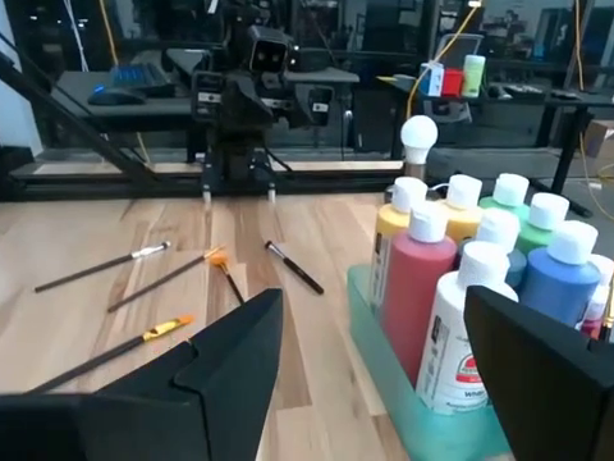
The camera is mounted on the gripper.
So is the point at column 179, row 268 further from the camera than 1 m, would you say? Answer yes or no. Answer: no
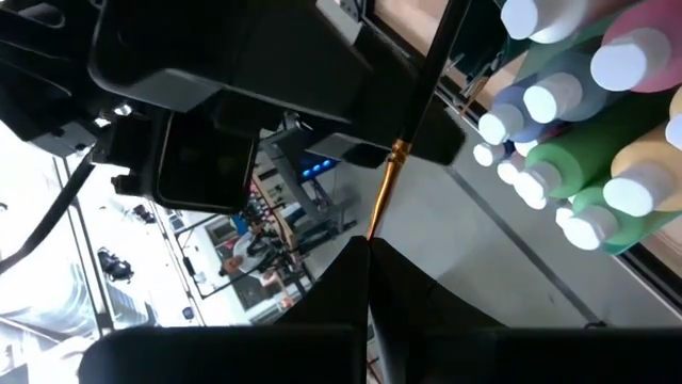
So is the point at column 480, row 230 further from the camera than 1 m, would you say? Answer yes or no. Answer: yes
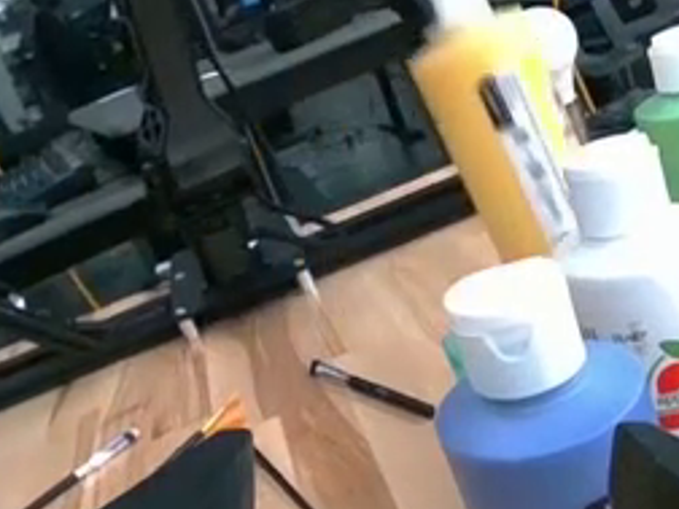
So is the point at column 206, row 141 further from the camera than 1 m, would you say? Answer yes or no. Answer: no
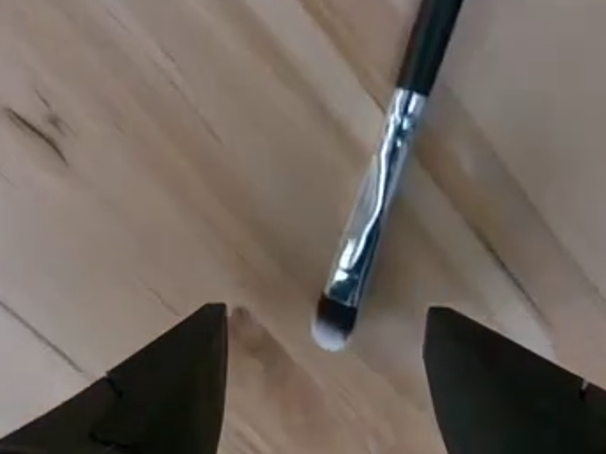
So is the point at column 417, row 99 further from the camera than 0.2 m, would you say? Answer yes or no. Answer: no
